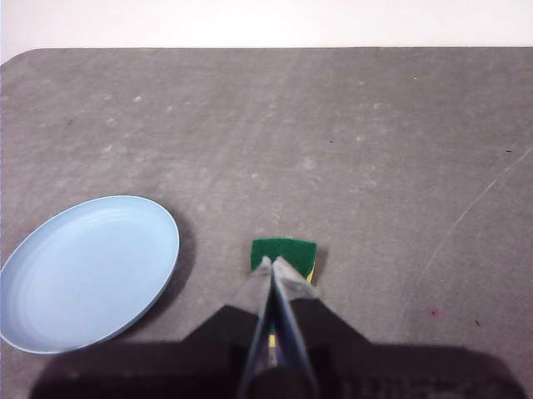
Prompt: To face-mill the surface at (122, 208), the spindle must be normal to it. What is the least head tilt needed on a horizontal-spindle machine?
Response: 49°

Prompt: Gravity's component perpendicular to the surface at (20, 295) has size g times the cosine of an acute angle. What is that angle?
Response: 24°

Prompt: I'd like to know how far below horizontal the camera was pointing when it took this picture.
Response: 46°

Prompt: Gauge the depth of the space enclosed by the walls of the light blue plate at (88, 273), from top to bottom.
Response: 2.1 cm

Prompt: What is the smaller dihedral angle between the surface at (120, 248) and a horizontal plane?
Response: 1°

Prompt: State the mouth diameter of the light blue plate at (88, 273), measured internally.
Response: 18.2 cm

